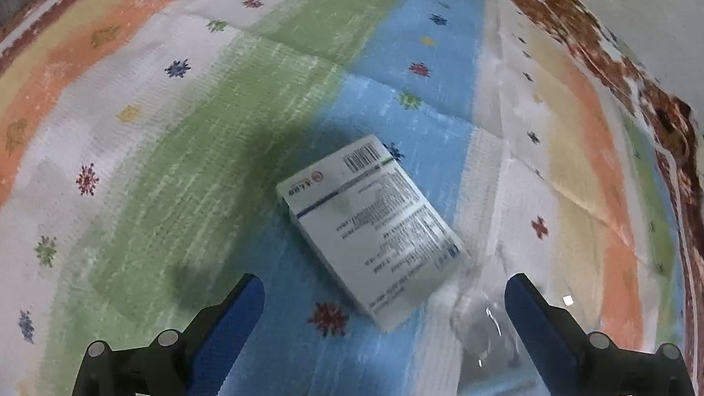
Q: I'm about to grab the small white box. How wide is it in millimetres? Roughly is fine. Leave out the unit.
A: 96
Q: What's the distance from my viewpoint to the small white box in millimetres? Roughly is fine. Leave out the unit.
A: 162
